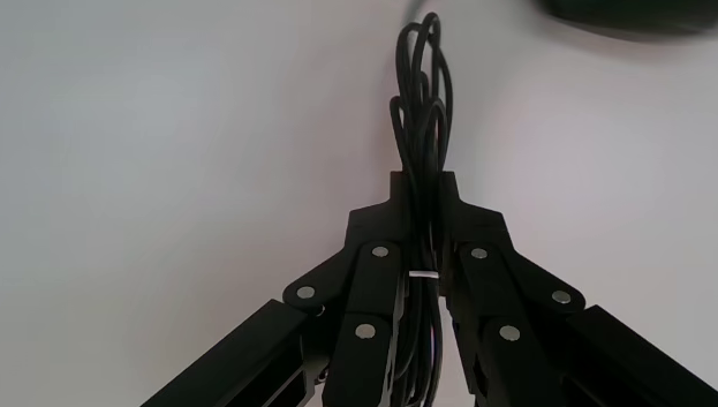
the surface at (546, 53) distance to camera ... 0.212 m
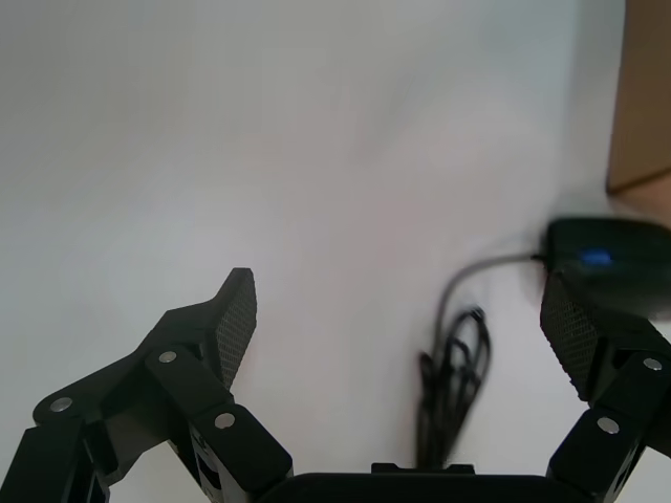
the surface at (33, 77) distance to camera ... 0.238 m
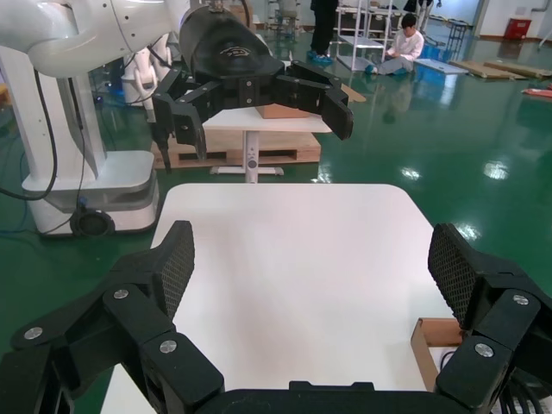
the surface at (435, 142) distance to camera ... 2.787 m
